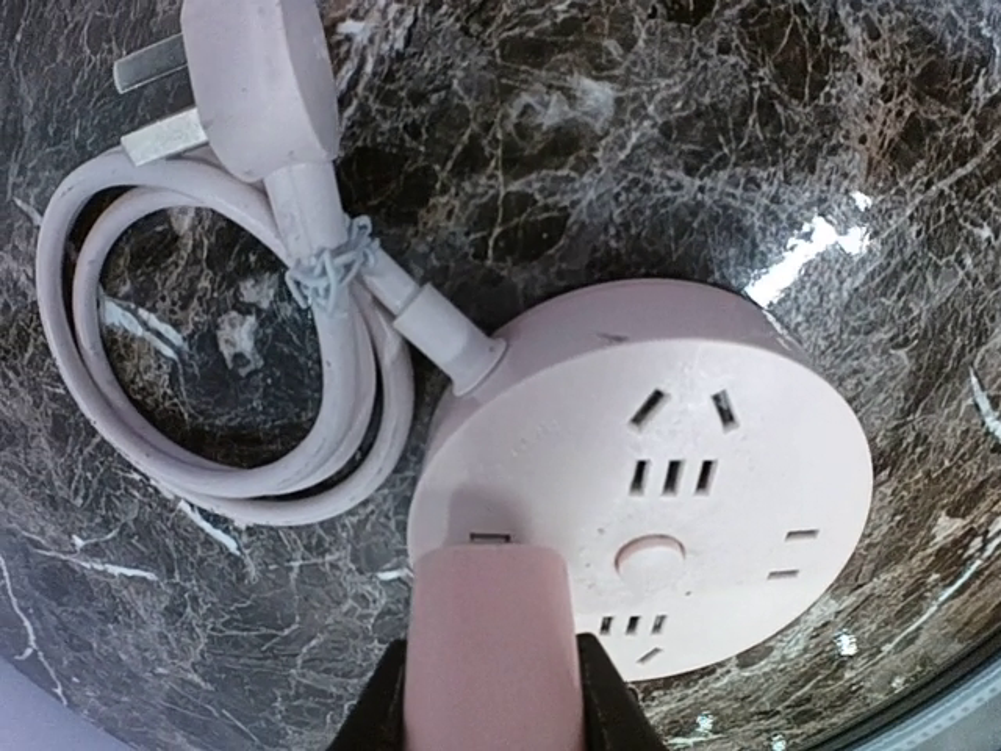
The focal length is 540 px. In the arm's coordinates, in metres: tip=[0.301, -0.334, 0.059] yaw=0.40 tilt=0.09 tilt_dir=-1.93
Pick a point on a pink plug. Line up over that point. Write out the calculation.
Pink plug: at (493, 636)
Going straight down, the gripper lands at: (510, 501)
Offset right in the picture ~ -0.001 m
Offset up in the picture ~ 0.023 m (as if seen from straight overhead; perspective puts the point's pixel below the landing spot)
Picture right, in the arm's axes = (cos(yaw), sin(yaw)) = (cos(0.40), sin(0.40)) = (0.921, 0.389)
Picture up, in the arm's axes = (-sin(yaw), cos(yaw)) = (-0.389, 0.921)
Move = offset right * picture right + offset up * picture up = -0.001 * (0.921, 0.389) + 0.023 * (-0.389, 0.921) = (-0.010, 0.021) m
Goal = tip + move = (0.301, -0.334) + (-0.010, 0.021) = (0.291, -0.313) m
Length of the move = sqrt((-0.010)**2 + 0.021**2) = 0.023 m
Lined up before the move (within 0.02 m)? 0.023 >= 0.02, so no
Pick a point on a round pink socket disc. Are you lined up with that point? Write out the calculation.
Round pink socket disc: at (688, 454)
Going straight down, the gripper lands at: (510, 501)
Offset right in the picture ~ 0.032 m
Offset up in the picture ~ 0.037 m
Picture right, in the arm's axes = (cos(yaw), sin(yaw)) = (cos(0.40), sin(0.40)) = (0.921, 0.389)
Picture up, in the arm's axes = (-sin(yaw), cos(yaw)) = (-0.389, 0.921)
Move = offset right * picture right + offset up * picture up = 0.032 * (0.921, 0.389) + 0.037 * (-0.389, 0.921) = (0.015, 0.047) m
Goal = tip + move = (0.301, -0.334) + (0.015, 0.047) = (0.316, -0.287) m
Length of the move = sqrt(0.015**2 + 0.047**2) = 0.049 m
Lined up (within 0.02 m)? 0.049 >= 0.02, so no
